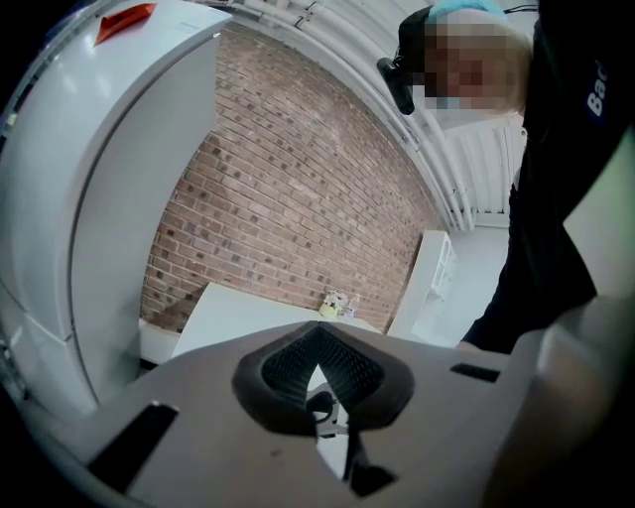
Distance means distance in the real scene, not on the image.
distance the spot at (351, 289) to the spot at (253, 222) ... 90 cm
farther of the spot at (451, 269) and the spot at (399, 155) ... the spot at (451, 269)
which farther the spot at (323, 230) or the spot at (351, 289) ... the spot at (351, 289)
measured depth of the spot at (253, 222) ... 77 cm
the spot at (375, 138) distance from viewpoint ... 113 cm
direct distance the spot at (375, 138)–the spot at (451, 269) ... 205 cm
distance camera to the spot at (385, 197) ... 127 cm
